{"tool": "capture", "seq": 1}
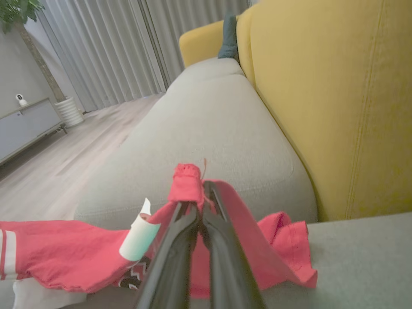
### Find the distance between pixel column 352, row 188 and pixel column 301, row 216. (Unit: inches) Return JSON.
{"result_in": 4.3}

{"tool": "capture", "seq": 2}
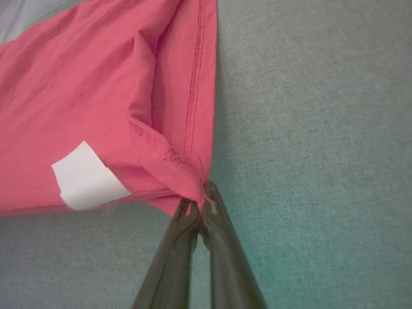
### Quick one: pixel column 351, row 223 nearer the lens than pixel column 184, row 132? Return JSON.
{"result": true}

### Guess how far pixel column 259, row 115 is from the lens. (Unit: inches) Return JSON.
{"result_in": 6.1}

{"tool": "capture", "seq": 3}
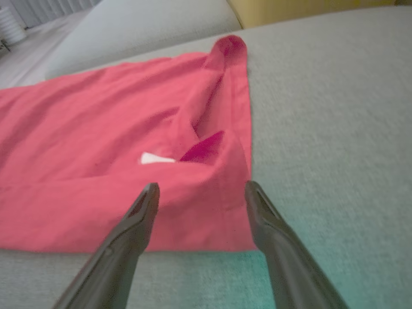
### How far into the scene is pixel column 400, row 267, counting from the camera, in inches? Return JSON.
{"result_in": 4.3}

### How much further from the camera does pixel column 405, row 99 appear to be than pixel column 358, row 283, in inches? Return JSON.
{"result_in": 2.9}

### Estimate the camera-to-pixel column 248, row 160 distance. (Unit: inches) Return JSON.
{"result_in": 6.3}

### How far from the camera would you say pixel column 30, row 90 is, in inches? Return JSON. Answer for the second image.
{"result_in": 9.0}

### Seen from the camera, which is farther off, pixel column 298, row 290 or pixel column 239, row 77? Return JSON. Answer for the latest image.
{"result": "pixel column 239, row 77"}

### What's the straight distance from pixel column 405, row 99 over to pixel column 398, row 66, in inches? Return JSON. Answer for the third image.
{"result_in": 2.2}

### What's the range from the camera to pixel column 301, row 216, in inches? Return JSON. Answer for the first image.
{"result_in": 16.4}

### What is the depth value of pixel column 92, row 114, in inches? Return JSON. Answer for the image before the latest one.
{"result_in": 7.4}

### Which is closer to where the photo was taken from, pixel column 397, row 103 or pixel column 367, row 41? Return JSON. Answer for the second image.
{"result": "pixel column 397, row 103"}

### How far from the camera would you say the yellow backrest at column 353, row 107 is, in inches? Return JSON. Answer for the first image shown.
{"result_in": 11.6}

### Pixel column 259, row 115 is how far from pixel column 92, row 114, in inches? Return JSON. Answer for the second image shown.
{"result_in": 5.6}

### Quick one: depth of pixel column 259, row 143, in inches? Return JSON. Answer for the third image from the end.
{"result_in": 20.2}

